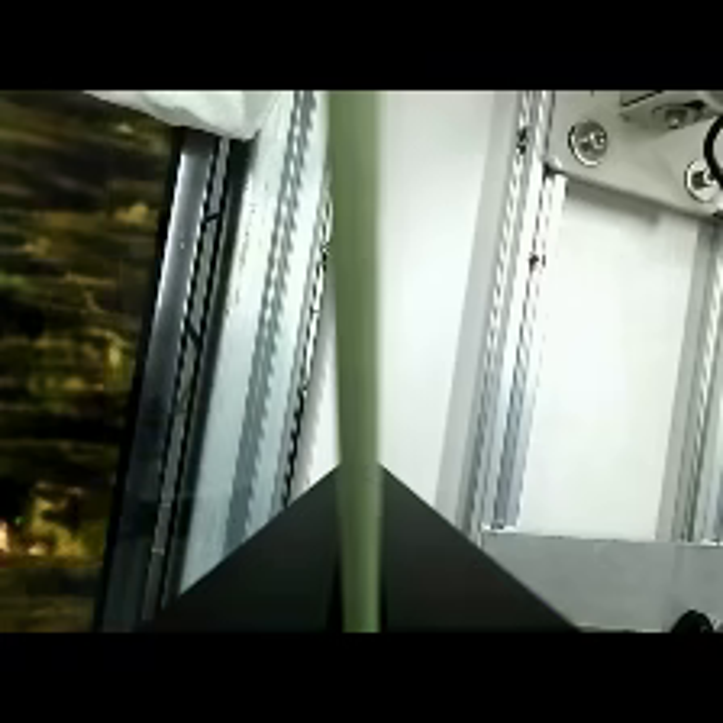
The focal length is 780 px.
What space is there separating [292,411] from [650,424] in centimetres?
18.8

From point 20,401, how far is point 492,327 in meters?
0.19

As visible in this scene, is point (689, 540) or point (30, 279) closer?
point (30, 279)

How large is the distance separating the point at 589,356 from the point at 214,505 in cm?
18.8

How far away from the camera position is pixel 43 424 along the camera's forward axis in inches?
10.64

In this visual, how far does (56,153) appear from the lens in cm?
27.0

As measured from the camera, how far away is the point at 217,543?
29.7 cm

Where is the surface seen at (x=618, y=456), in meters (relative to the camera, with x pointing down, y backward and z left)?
(0.040, -0.374, -0.135)

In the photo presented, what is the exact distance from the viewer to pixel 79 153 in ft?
0.89

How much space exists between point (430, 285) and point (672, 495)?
0.558 ft

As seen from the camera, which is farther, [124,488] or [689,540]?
[689,540]

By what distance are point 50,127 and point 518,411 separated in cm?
21.8

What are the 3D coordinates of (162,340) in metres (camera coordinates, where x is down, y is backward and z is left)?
(-0.012, -0.288, 0.065)

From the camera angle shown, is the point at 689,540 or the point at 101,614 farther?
the point at 689,540

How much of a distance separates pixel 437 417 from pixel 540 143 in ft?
0.42

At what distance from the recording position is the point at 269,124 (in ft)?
0.99

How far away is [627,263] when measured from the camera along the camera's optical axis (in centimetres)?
37.2

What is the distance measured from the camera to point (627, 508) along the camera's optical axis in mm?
376

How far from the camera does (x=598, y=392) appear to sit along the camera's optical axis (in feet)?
1.21

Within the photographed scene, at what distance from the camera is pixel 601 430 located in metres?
0.37

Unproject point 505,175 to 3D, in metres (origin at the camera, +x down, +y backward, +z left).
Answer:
(-0.088, -0.343, -0.074)
